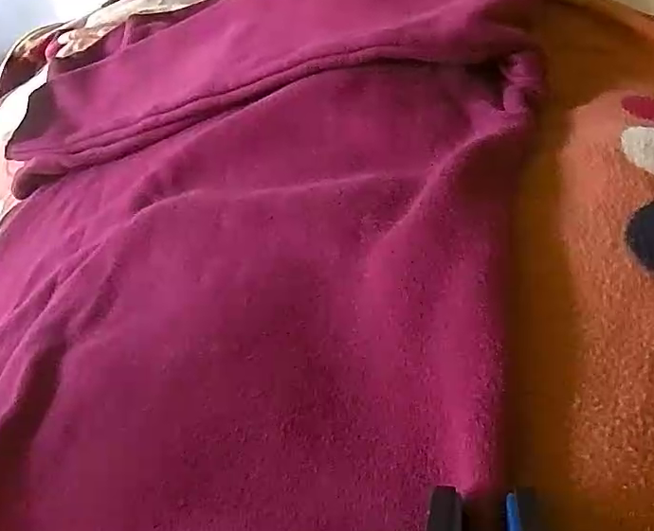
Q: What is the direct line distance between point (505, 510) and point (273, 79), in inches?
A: 9.6 in
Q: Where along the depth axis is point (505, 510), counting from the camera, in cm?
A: 10.3 cm
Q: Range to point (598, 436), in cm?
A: 11.9 cm
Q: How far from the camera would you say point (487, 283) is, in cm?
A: 15.2 cm
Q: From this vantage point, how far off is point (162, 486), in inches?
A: 5.8 in
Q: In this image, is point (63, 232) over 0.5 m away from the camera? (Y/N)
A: N
